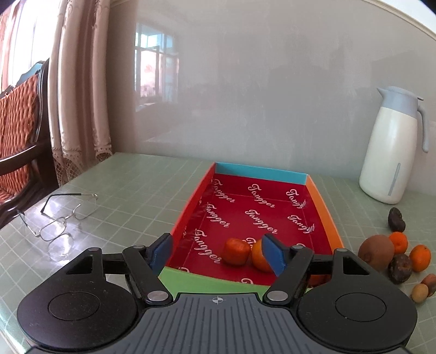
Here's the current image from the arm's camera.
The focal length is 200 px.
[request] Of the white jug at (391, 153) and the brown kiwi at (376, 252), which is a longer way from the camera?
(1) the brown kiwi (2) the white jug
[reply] 2
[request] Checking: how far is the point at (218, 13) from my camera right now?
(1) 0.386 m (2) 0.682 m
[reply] 1
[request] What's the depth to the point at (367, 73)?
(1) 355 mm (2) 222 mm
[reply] 1
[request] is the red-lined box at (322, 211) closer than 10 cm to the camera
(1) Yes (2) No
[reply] 2
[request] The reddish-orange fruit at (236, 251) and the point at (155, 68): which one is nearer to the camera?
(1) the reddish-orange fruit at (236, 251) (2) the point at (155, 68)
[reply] 1
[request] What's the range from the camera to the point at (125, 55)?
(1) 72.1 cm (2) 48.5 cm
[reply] 2
